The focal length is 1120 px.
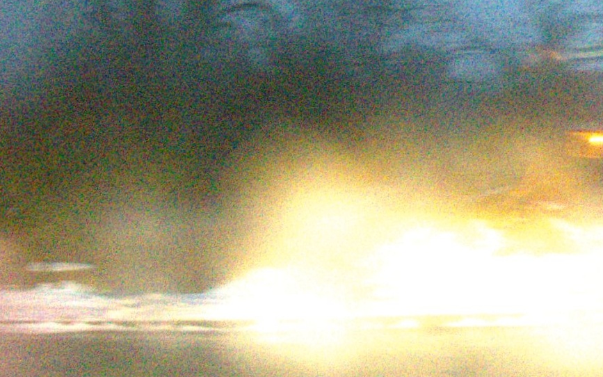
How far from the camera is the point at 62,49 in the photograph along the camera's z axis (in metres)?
24.4

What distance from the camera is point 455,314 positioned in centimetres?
1200

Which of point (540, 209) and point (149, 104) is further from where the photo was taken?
point (149, 104)

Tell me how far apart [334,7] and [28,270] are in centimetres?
1092

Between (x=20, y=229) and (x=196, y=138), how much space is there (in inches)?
511

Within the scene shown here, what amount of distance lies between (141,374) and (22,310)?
5660 mm

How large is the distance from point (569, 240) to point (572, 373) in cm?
776

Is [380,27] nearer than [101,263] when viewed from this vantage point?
No

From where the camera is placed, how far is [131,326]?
44.4 ft

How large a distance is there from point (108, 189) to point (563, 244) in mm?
7609

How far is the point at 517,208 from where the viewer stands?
16211mm

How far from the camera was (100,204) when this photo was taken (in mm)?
18937

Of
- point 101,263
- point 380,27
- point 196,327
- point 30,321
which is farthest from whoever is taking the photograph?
point 380,27

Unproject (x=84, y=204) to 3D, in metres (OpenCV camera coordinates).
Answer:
(-3.60, 0.25, 19.30)

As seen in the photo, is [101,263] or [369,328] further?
[101,263]

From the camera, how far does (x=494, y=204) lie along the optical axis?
1660 centimetres

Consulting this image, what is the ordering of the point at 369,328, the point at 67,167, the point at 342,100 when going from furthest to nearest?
the point at 342,100 > the point at 67,167 > the point at 369,328

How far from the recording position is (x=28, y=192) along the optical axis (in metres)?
18.4

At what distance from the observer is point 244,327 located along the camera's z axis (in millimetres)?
12791

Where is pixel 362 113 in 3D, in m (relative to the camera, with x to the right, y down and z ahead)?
(1.47, -1.73, 27.09)

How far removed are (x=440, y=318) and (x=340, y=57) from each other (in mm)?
17085

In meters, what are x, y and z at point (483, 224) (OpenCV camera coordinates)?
(2.65, 0.50, 16.19)

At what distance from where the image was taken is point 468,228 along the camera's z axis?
16.1 metres
